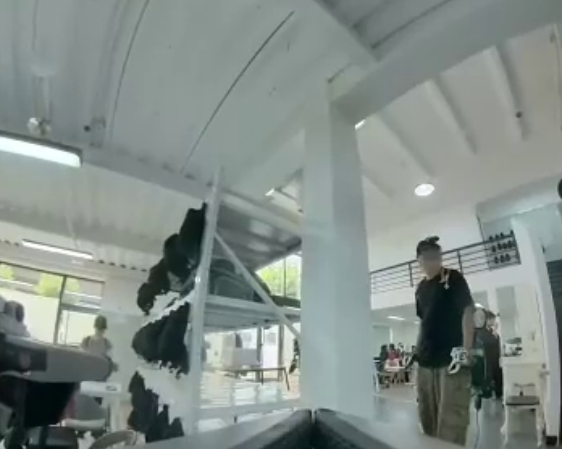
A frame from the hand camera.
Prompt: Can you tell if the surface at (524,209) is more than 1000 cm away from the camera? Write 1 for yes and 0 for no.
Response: 0

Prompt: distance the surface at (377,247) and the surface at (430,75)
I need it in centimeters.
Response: approx 711.1 cm

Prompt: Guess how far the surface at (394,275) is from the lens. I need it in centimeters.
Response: The surface at (394,275) sits about 673.3 cm away.

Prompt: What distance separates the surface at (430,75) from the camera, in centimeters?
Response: Maybe 117.0 cm.

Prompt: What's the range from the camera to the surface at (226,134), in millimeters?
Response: Approximately 2045 mm.

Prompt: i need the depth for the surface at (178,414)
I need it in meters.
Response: The camera is 0.696 m from the surface at (178,414).

